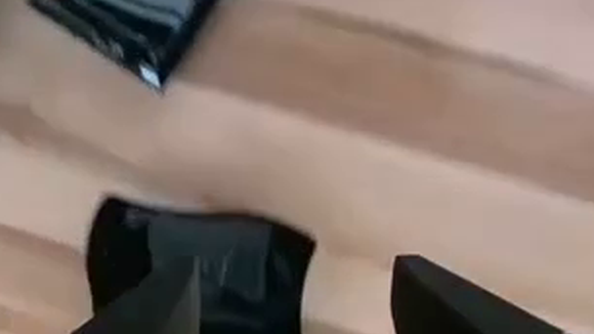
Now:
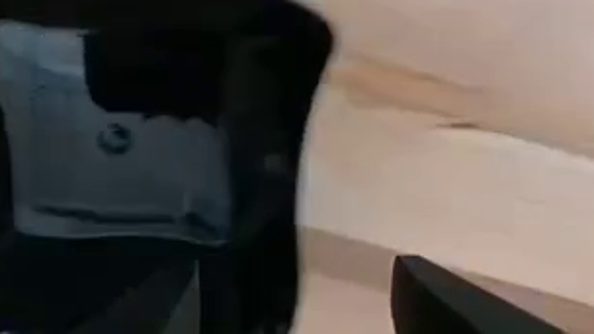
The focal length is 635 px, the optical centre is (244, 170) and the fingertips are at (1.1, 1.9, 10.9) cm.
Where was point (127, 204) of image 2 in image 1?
[215, 304]
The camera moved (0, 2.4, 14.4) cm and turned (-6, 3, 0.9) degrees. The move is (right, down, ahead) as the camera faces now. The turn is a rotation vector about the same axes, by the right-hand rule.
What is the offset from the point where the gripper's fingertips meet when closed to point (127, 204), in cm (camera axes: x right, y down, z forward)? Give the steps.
In image 1: (215, 304)
Lens distortion: small
Without the rotation = (215, 304) rotated by (6, -3, -0.9) degrees = (184, 237)
Disparity in x = 184 - 127 = 57 px
Pixels from centre = 184 - 244 = -60 px
Depth = (focal length * move right - pixels from centre * move ahead) / disparity = (635 * 0 - (-60) * 14.4) / 57 = (0 - (-864)) / 57 = 864 / 57 = 15.2 cm
Right of the camera = (x - centre x) * depth / focal length = (127 - 244) * 15.2 / 635 = -2.8 cm
Down from the camera = (y - centre y) * depth / focal length = (204 - 170) * 15.2 / 635 = 0.8 cm
From the fingertips = (right, down, depth) - fingertips = (-2.8, 0.8, 15.2) - (1.1, 1.9, 10.9) = (-3.9, -1.1, 4.3) cm
Between the fingers? no
